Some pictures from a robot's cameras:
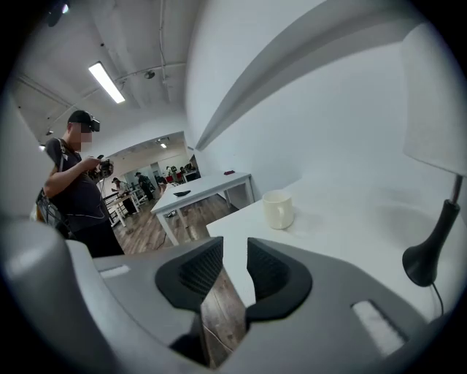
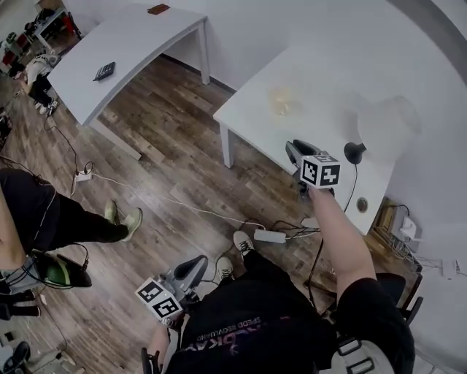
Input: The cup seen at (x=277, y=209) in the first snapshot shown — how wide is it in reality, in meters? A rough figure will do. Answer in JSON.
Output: {"answer_m": 0.08}
